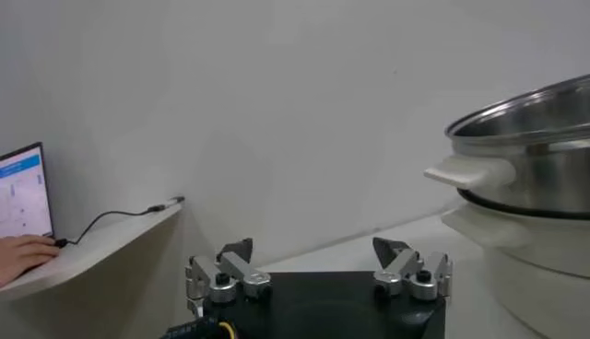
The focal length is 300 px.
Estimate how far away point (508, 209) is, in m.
0.267
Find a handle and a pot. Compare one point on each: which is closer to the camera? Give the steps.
Handle: at (467, 172), depth ~ 26.9 cm
Pot: at (519, 162), depth ~ 24.3 cm
Comparison: 24.3 < 26.9
Answer: pot
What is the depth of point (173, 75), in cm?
66.0
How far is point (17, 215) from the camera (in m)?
0.693
